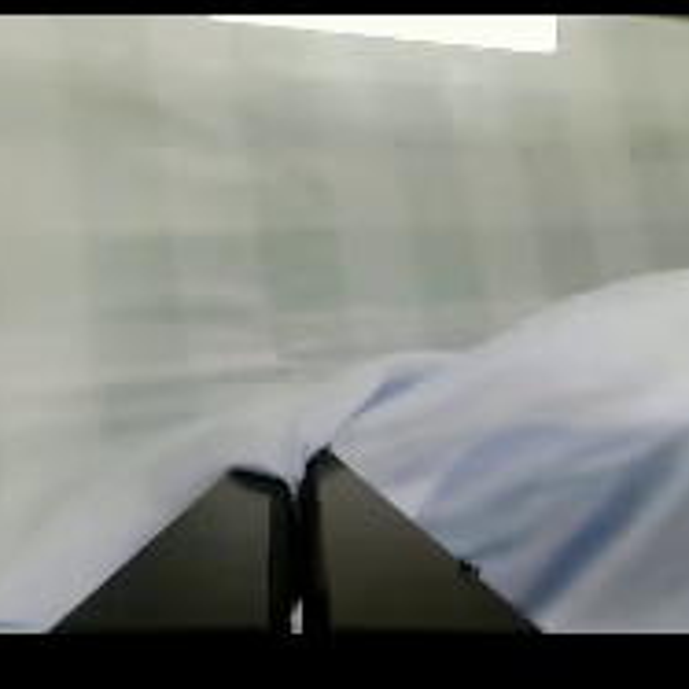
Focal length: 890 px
Input: How far back from the lens is the surface at (447, 237)? Roughly is fine. Answer in a sentence.
Output: Looking through the camera, the surface at (447, 237) is about 443 mm away.
Input: Which is the more faraway one, the surface at (82, 495) or the surface at (315, 57)? Answer in a sentence.
Output: Between the surface at (82, 495) and the surface at (315, 57), the more distant from the lens is the surface at (315, 57).
Input: What's the range from the camera to the surface at (281, 388)? Roughly is fine. Answer in a sentence.
Output: In this image, the depth of the surface at (281, 388) is roughly 384 mm.
